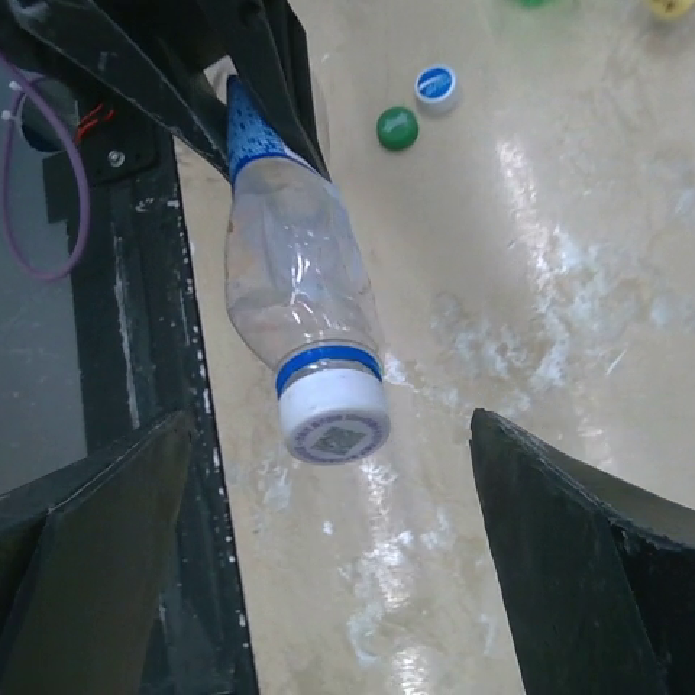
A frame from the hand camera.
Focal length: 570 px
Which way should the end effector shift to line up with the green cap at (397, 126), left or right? Right
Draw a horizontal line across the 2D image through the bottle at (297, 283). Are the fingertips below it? Yes
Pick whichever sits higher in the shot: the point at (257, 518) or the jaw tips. The jaw tips
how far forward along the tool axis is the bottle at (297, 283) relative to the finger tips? About 4.0 centimetres
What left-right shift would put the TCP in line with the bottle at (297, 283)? Left: 0.9 centimetres
